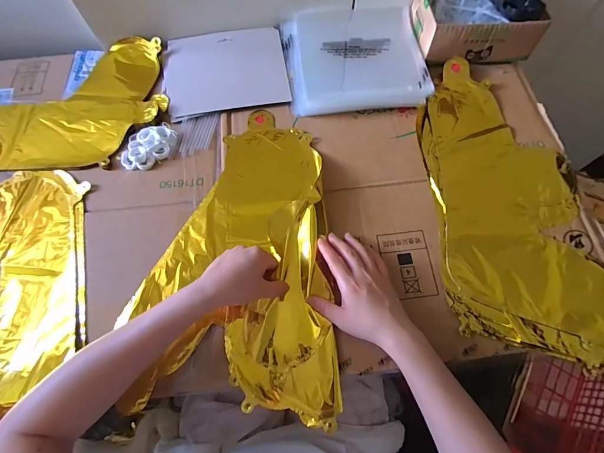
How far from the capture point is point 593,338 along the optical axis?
41.7 cm

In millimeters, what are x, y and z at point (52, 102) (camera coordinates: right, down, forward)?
(-419, -208, 565)

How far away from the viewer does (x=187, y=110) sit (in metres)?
0.55

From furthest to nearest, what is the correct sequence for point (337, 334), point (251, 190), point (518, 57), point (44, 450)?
1. point (518, 57)
2. point (251, 190)
3. point (337, 334)
4. point (44, 450)

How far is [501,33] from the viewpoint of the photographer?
1.742 feet

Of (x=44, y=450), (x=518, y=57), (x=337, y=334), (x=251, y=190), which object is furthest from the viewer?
(x=518, y=57)

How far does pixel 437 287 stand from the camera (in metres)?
0.44

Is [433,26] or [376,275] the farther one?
[433,26]

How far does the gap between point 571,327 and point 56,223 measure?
2.313 feet

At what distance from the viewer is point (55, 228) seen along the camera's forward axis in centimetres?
47.6

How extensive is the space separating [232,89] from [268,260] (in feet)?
1.08

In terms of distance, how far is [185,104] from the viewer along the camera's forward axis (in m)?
0.56

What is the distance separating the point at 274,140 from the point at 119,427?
0.84 meters

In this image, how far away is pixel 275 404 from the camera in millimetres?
401

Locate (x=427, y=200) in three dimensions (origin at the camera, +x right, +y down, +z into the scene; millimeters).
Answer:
(180, -38, 484)

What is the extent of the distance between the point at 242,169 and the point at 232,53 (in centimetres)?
24.1

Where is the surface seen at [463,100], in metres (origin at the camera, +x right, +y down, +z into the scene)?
(0.264, -0.207, 0.550)

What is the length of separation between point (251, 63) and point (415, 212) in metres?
0.38

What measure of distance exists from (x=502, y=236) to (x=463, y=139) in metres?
0.16

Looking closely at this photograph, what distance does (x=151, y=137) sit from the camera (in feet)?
1.70

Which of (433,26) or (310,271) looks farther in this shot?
(433,26)

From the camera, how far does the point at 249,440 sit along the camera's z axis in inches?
19.84
